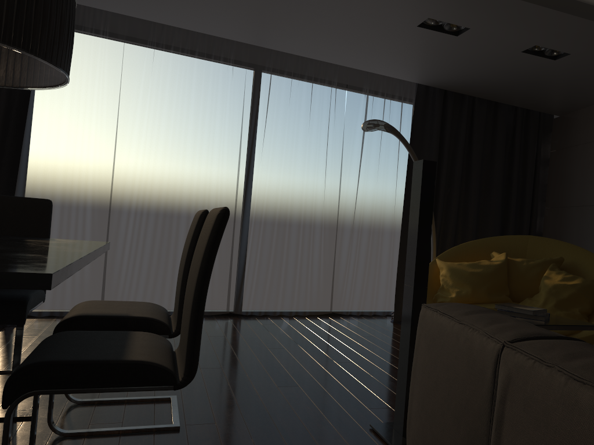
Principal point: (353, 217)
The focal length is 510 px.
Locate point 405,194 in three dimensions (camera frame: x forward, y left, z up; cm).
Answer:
(537, -55, 24)

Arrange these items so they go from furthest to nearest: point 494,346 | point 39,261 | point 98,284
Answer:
point 98,284 → point 39,261 → point 494,346

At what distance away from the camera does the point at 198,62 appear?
187 inches

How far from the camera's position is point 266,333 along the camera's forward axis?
14.2 ft

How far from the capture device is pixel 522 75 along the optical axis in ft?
15.7

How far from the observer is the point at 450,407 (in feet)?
5.11

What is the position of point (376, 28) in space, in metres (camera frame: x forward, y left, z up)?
(3.95, -0.18, 1.46)

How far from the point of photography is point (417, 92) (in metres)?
5.48

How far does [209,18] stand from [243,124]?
3.84 feet

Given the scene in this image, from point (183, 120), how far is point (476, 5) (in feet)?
9.13

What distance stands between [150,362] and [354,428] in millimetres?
1194

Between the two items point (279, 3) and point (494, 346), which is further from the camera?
point (279, 3)

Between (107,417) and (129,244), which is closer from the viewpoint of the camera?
(107,417)

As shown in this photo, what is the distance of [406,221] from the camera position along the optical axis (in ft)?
17.7

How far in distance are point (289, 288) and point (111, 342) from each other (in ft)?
11.6

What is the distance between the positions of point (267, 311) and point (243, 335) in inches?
37.3

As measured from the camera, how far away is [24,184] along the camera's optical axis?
419 cm

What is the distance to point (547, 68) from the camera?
453 cm

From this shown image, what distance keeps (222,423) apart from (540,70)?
395 cm

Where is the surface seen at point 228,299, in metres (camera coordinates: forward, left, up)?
(4.93, 1.20, -0.80)

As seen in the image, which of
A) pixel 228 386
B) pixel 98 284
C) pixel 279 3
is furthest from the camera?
pixel 98 284

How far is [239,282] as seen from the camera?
4.96 metres

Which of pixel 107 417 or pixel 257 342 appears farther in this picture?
pixel 257 342
